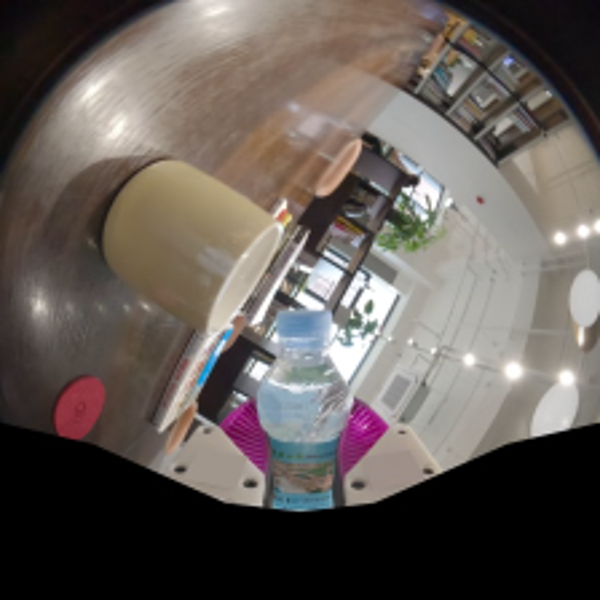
the depth at the spot at (330, 263)? No need to be exact. Write numbers in words.
=> One hundred sixty-four centimetres.
What is the depth value of the spot at (344, 258)? No need to be exact. Write numbers in words.
=> Six hundred eight centimetres.
Could you estimate how far the spot at (448, 397) is from the camera? No need to be exact. Write numbers in words.
=> Three hundred thirty-seven centimetres.
depth from camera for the spot at (427, 322)
No need to be exact. Write numbers in words.
=> Five hundred forty-four centimetres.
What's the depth of the spot at (116, 320) in this frame? No need to be exact. Write numbers in words.
=> Sixteen centimetres.
What's the camera's distance to the spot at (247, 119)? No need to be exact. Write numbers in words.
=> Sixteen centimetres.
Tell me how far into the scene the spot at (408, 346) sits, measured from the camera. No need to be exact. Write numbers in words.
=> Five hundred sixty-eight centimetres.
